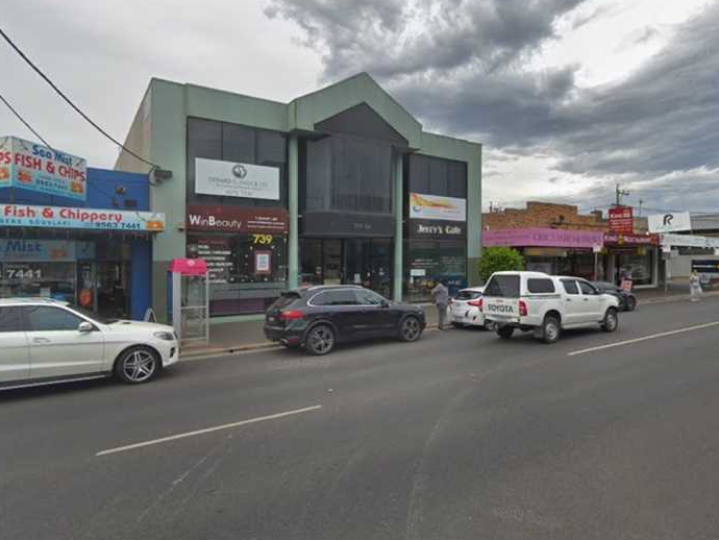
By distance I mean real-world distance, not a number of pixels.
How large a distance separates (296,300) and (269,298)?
6.26 meters

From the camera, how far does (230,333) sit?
1386cm

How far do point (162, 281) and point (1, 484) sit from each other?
36.4 feet

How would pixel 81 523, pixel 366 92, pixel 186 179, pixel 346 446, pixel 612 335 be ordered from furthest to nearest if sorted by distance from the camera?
pixel 366 92, pixel 186 179, pixel 612 335, pixel 346 446, pixel 81 523

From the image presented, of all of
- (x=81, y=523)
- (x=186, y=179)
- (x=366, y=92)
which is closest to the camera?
(x=81, y=523)

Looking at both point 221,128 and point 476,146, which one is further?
point 476,146

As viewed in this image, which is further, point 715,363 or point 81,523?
point 715,363

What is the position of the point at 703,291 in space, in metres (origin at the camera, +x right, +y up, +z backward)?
(23.76, -1.47, -29.88)

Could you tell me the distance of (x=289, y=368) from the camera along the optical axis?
9147 mm

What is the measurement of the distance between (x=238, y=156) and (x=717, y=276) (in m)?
36.8

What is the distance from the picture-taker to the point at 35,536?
3575 mm

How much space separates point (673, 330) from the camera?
12803 millimetres

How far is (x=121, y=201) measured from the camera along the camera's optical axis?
1487cm

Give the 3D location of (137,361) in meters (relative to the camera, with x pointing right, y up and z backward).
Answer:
(-3.89, -1.60, -8.34)

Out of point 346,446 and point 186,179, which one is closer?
point 346,446

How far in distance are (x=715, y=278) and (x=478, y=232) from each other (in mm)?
24237

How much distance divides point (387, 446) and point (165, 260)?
39.9 ft

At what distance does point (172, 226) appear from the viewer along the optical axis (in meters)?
15.2

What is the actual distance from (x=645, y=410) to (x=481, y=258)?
1392cm

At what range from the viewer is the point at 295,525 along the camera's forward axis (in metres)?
3.53

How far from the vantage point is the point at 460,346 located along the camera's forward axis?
36.5 feet

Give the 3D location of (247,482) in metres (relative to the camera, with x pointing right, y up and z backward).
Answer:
(-1.01, -1.93, -4.29)

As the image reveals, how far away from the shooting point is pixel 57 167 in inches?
511
